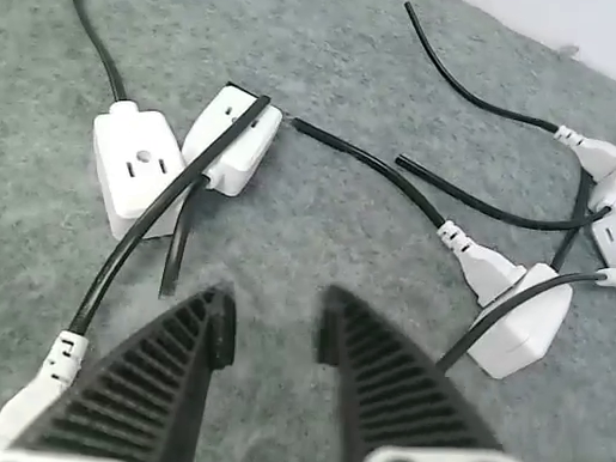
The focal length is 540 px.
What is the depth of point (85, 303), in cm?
17.7
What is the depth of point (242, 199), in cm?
23.4
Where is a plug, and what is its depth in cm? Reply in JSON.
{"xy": [138, 156], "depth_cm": 20.6}
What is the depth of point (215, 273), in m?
0.21
